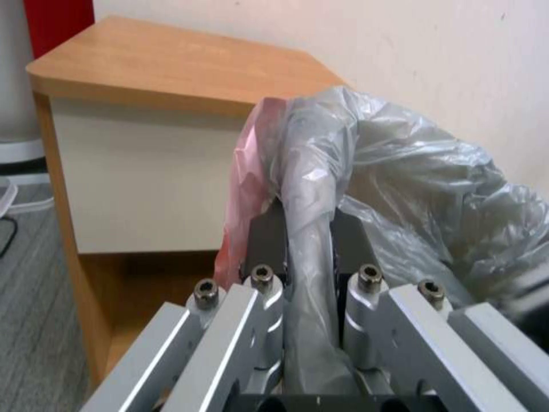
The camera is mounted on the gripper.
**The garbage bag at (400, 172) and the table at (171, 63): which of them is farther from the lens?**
the table

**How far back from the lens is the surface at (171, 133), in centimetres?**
29.7 centimetres

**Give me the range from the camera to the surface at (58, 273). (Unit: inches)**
25.6 inches

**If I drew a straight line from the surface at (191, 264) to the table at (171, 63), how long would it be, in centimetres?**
39.0 centimetres

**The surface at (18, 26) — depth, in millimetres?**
707 millimetres

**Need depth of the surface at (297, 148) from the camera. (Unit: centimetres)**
11.3 centimetres

